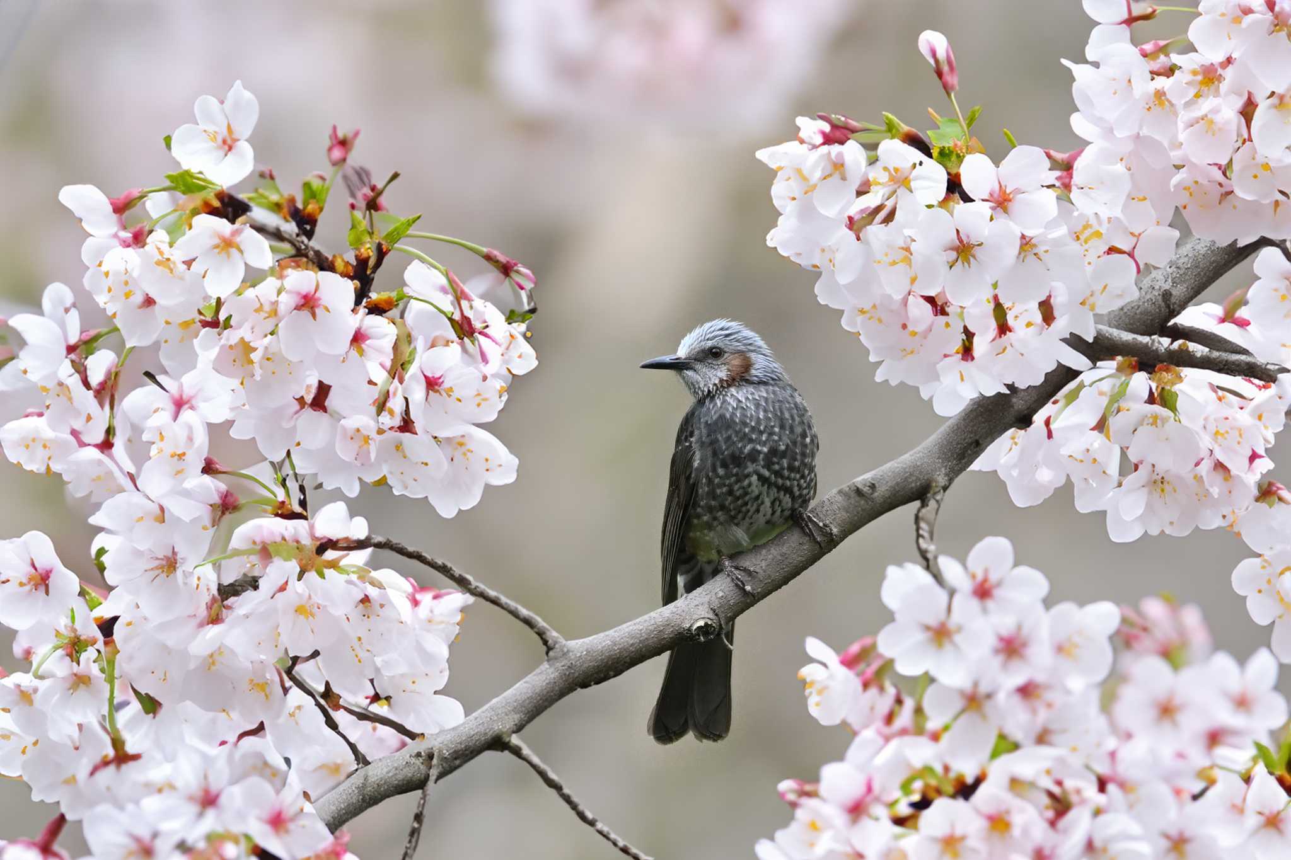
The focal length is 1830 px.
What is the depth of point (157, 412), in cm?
103.0
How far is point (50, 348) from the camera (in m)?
1.046
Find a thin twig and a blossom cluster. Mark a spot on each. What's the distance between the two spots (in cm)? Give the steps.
Thin twig: at (464, 584), depth: about 107.9 cm
Blossom cluster: at (955, 253), depth: about 104.4 cm
Gap in the image plane: about 34.2 cm
Depth gap = 107.9 - 104.4 = 3.5 cm
Total distance = sqrt(gap in the image plane^2 + depth gap^2) = sqrt(34.2^2 + 3.5^2) = 34.4 cm
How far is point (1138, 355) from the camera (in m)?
1.116
